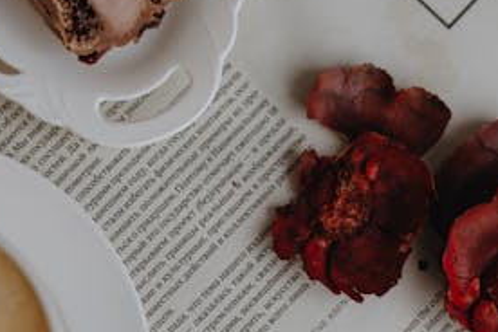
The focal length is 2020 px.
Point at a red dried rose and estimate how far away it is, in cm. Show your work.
Position in the image: (356, 215)
Edge pixels: (311, 276), (403, 145)
Size in the image = √((403 − 311)² + (276 − 145)²) = 160 px
True size ≈ 4.9 cm
Distance from the camera = focal length × true size / size in the image = 2020 × 4.9 / 160 = 61.9 cm
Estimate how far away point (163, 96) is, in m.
0.63
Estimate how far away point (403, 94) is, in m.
0.63
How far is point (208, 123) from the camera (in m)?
0.63
